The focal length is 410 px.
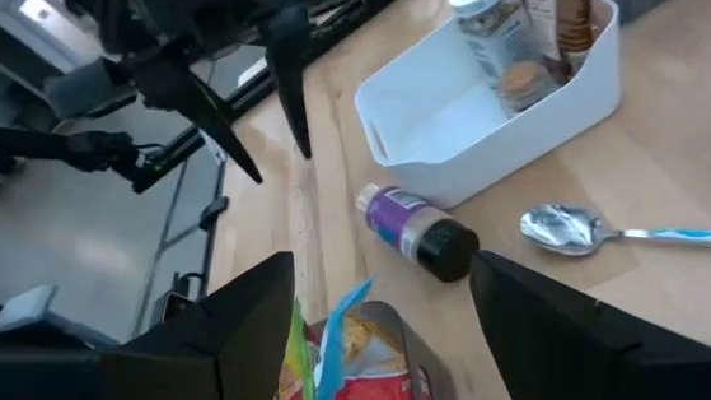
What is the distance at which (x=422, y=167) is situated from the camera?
0.319m

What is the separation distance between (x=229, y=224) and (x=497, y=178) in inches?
15.03

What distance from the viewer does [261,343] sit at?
0.077 m

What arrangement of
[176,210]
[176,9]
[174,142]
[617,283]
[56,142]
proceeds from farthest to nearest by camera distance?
1. [176,210]
2. [174,142]
3. [56,142]
4. [617,283]
5. [176,9]

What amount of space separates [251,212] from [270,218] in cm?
5.1

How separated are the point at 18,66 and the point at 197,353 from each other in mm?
5970

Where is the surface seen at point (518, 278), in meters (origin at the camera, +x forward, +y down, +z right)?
(0.086, 0.016, 0.034)

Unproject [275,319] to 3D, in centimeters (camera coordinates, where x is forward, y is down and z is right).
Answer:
(8.5, 2.5, -1.7)

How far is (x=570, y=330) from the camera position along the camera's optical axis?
0.223ft

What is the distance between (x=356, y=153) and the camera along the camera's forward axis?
496mm

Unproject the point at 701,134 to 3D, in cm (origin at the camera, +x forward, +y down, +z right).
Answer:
(27.7, -4.4, 22.9)

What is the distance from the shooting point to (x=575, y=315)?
70 millimetres

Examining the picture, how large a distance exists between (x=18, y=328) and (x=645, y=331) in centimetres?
143.9

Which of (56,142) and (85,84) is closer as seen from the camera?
(85,84)

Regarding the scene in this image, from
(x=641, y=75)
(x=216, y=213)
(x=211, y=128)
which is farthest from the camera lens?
(x=216, y=213)

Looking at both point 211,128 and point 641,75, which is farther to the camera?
point 641,75

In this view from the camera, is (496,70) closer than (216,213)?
Yes

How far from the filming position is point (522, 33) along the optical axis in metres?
0.346

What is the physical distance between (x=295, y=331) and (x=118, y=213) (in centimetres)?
373.1

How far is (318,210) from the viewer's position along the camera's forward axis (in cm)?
47.8

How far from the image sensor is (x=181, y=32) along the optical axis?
19.7 cm

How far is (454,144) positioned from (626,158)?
0.482ft

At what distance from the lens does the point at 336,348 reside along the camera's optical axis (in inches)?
7.61
